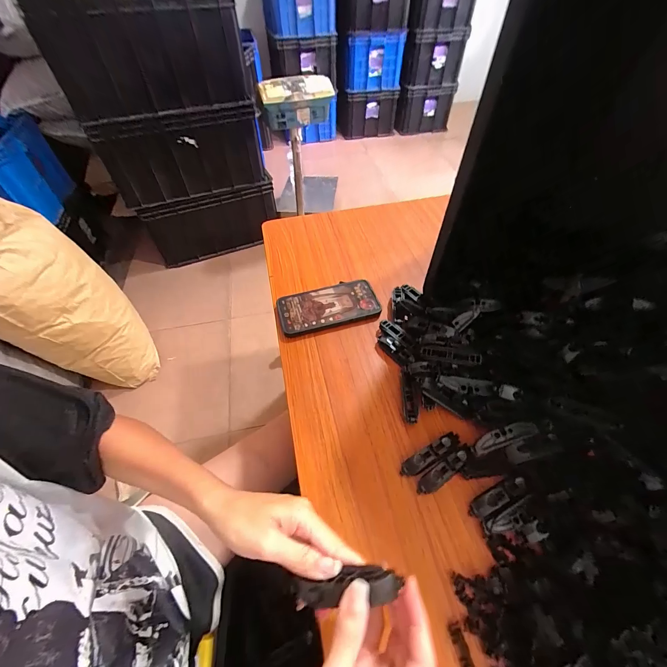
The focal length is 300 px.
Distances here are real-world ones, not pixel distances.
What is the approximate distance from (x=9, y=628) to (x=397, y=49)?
9.237ft

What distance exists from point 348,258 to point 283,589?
27.40 inches

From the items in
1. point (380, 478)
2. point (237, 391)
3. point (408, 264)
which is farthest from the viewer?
point (237, 391)

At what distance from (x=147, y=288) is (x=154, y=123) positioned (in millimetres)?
734

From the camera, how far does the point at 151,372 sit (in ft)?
3.794

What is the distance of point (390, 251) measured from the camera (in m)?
0.597

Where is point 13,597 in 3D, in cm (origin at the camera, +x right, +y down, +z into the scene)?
(-20.5, 17.0, 19.6)

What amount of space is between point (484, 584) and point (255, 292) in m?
1.335

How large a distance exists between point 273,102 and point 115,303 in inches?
35.60

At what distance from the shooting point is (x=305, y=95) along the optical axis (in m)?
1.081

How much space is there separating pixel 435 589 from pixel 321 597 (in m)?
0.141

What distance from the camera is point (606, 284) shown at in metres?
0.420

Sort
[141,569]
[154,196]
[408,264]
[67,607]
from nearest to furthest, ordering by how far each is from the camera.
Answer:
[67,607] → [141,569] → [408,264] → [154,196]

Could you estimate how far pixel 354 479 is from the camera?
0.346 metres

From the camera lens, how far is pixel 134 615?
367mm

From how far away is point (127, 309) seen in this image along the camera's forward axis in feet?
3.513

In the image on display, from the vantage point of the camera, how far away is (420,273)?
21.99 inches

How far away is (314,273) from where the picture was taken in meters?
0.588

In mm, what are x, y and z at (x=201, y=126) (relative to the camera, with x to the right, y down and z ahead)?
(-537, -839, 1236)

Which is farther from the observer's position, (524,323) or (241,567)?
(241,567)

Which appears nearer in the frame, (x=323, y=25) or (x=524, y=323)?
(x=524, y=323)

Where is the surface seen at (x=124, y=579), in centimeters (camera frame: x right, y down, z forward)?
(-25.7, 30.3, 37.5)

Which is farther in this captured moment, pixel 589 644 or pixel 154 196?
pixel 154 196
